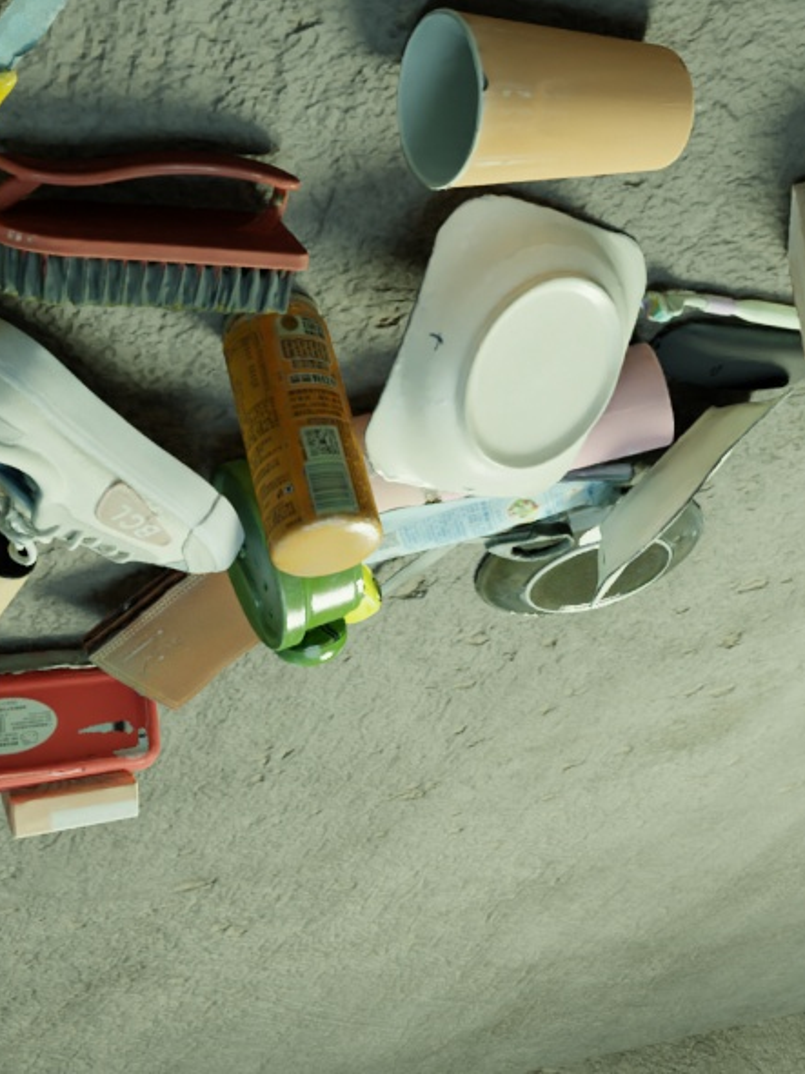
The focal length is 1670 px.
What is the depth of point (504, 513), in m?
1.040
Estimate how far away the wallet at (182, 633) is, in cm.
110.9
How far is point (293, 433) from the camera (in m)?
0.835
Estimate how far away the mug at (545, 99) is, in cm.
76.4
